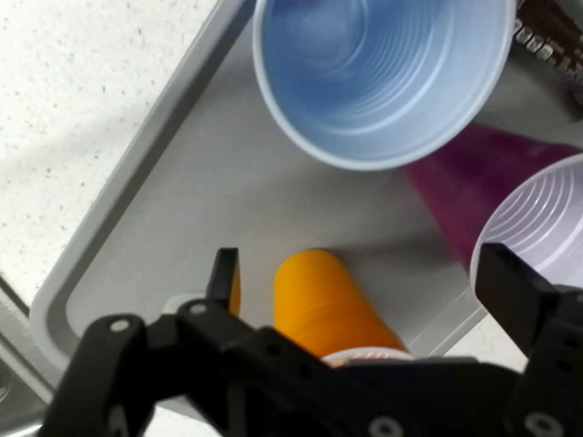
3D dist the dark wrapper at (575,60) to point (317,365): 271 mm
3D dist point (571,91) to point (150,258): 299 mm
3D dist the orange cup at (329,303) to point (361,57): 145 mm
